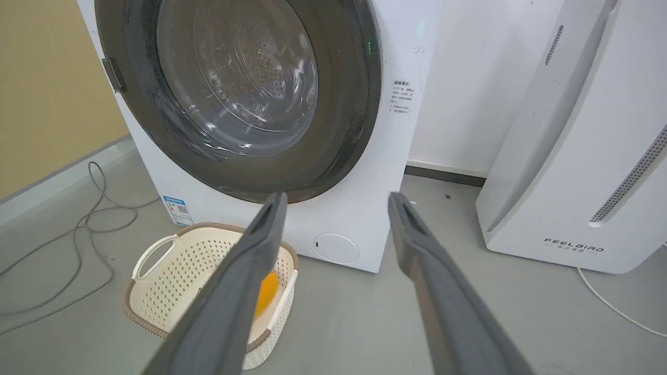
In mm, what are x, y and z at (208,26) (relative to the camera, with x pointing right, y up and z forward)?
(-208, 267, 430)

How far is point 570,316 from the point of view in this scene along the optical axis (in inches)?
23.15

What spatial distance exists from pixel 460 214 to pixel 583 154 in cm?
41.3

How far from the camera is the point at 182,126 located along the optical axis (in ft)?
1.658

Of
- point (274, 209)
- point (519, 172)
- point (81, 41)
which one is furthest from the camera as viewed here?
point (81, 41)

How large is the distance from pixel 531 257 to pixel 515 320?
0.209m

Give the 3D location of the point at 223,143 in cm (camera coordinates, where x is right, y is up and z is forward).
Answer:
(-22.2, 8.4, 52.9)

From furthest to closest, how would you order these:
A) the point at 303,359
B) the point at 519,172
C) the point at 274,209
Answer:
1. the point at 519,172
2. the point at 303,359
3. the point at 274,209

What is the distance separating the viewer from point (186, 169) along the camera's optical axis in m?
0.540

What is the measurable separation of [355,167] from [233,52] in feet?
0.975

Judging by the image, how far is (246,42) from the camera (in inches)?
16.87

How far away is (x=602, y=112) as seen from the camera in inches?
17.42

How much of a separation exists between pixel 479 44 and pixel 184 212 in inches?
37.81

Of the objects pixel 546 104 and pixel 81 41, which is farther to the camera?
pixel 81 41

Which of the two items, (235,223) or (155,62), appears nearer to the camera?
(155,62)

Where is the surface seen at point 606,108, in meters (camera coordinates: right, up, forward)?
(0.494, 0.135, 0.436)

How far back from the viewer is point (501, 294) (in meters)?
0.638

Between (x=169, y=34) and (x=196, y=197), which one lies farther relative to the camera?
(x=196, y=197)

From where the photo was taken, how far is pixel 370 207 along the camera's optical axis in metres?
0.518

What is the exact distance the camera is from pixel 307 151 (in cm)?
44.6

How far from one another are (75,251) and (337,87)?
0.890m

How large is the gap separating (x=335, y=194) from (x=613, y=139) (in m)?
0.540

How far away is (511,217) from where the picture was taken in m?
0.642
